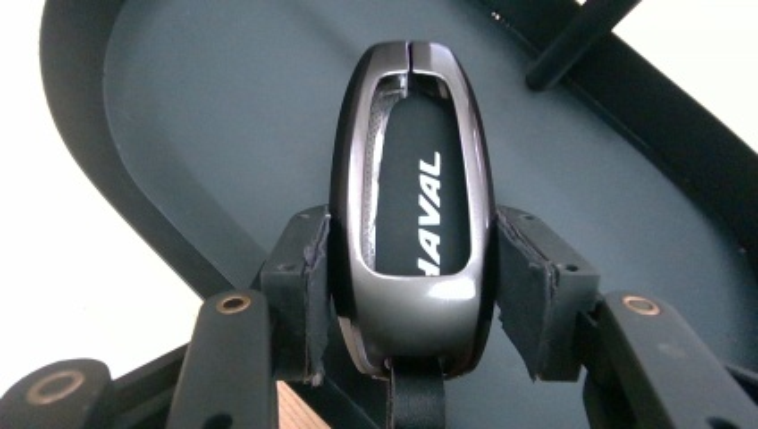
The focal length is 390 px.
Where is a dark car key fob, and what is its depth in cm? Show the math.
Pixel: (412, 208)
Edges: (409, 357), (415, 42)
Span in the image = sqrt((415 - 409)^2 + (357 - 42)^2) = 315 px
True span: about 7.5 cm
Distance from the camera = focal length * true span / span in the image = 390 * 7.5 / 315 = 9.3 cm
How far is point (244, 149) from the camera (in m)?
0.151
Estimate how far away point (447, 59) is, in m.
0.096
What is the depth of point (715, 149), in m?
0.131
